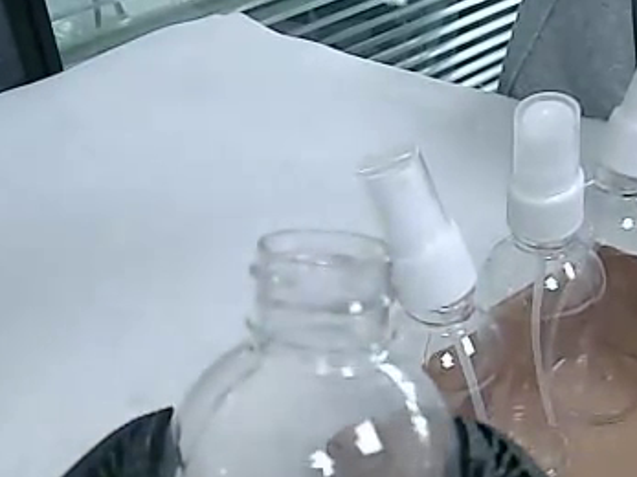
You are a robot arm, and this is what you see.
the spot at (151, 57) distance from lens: 0.75 m.
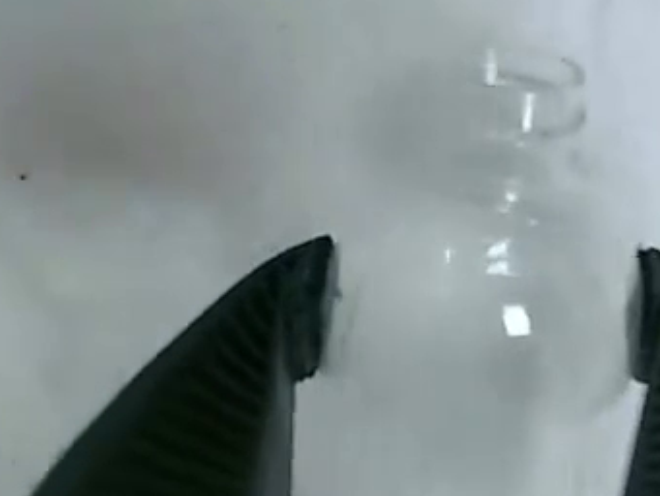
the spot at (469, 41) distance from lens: 0.12 m.
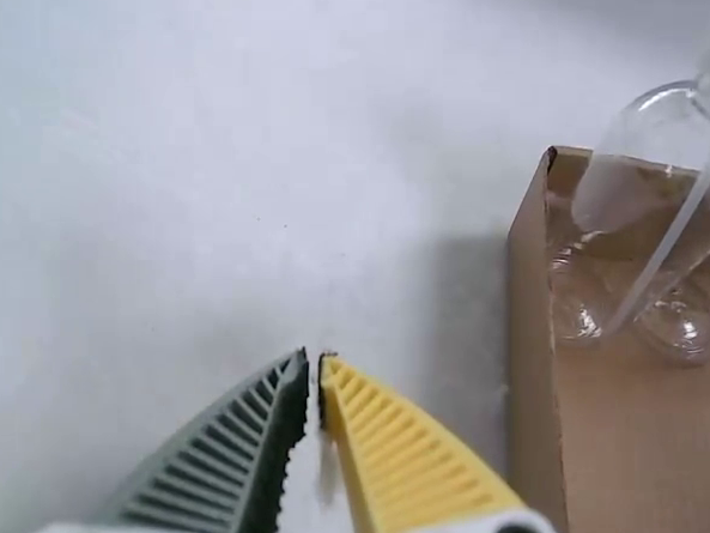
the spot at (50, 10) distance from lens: 0.22 m.
